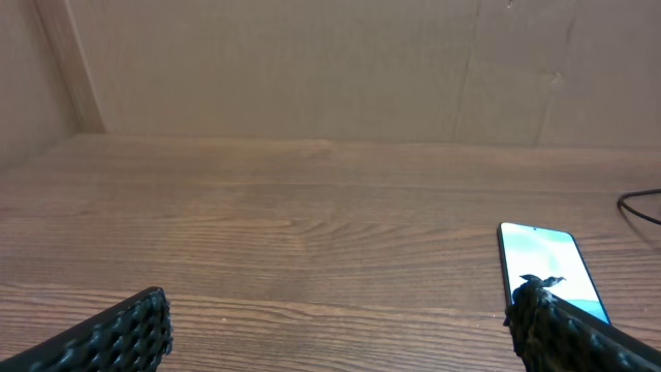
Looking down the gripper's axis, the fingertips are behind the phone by 209 mm.
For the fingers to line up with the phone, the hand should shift 216 mm right.
